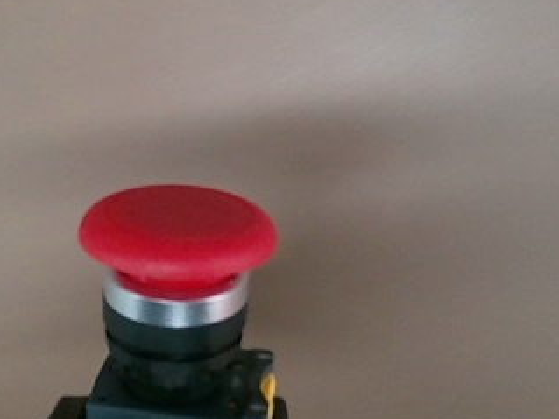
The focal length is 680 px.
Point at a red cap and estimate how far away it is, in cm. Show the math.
Location: (176, 242)
Edges: (81, 241), (275, 241)
Size in pixels = 275 - 81 = 194 px
True size ≈ 3.9 cm
Distance = focal length × true size / size in pixels = 680 × 3.9 / 194 = 13.7 cm
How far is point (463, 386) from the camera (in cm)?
32.8
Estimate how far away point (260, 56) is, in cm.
31.8
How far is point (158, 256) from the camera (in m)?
0.130
